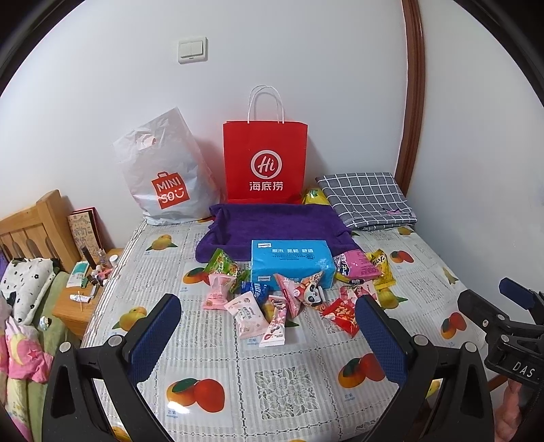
(1) Length of the straight line joining the point at (344, 378) and the point at (429, 132)?
A: 136.7 cm B: 82.8 cm C: 225.8 cm
Solution: B
(2) Which of these is closer to the viewer: the point at (410, 263) or the point at (125, 224)?
A: the point at (125, 224) B: the point at (410, 263)
Solution: B
(3) Depth of the point at (344, 378) from the viewer?
A: 23.7 cm B: 7.2 cm C: 13.0 cm
Solution: A
(4) When you look at this photo, can you tell me which of the two, the point at (170, 350) or the point at (198, 400), is positioned farther away from the camera that took it?
A: the point at (170, 350) B: the point at (198, 400)
Solution: A
(5) What is the true 3D distance from the point at (125, 224) to the point at (256, 237)?
A: 37.7 cm B: 83.9 cm C: 56.2 cm D: 25.2 cm
Solution: C
(6) Estimate the true distance between the point at (410, 263) and the point at (170, 350).
A: 238.4 cm B: 27.5 cm C: 56.5 cm D: 116.1 cm
Solution: C
(7) is the point at (429, 132) closer than 97 cm to the camera
A: Yes B: No
Solution: A
